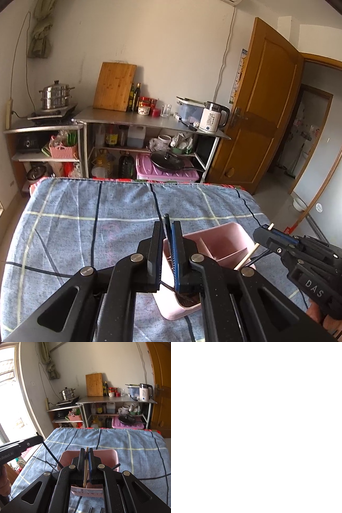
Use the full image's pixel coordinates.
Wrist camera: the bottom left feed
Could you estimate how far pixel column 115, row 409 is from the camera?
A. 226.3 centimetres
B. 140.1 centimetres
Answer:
B.
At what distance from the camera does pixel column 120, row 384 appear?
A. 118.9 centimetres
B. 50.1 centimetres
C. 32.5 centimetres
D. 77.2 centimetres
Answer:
A.
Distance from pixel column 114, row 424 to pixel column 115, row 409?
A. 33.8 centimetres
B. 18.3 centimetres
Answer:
A.
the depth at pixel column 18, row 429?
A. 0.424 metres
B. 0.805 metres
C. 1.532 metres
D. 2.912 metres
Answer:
D.
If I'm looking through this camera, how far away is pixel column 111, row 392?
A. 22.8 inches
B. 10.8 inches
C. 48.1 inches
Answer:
C.
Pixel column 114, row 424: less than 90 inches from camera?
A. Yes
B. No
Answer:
A.
